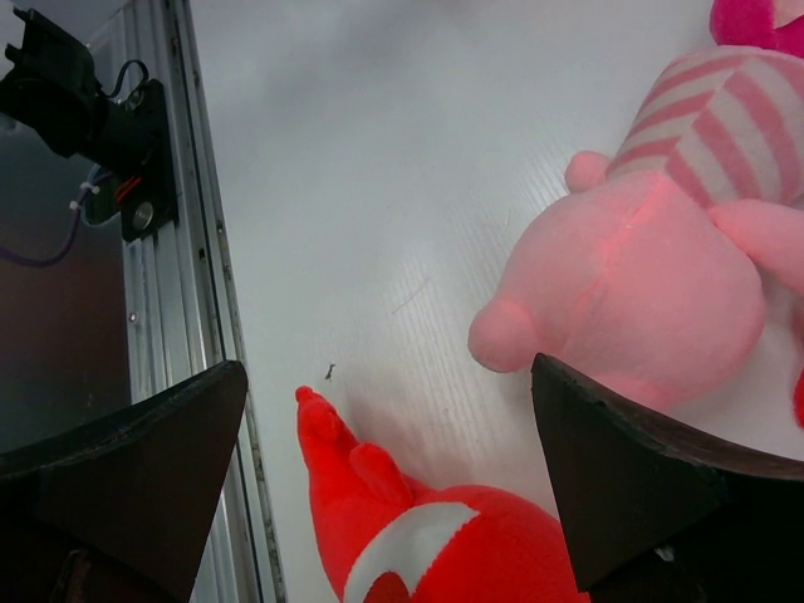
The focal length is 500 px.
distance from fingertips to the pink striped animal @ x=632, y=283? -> ~12.1 centimetres
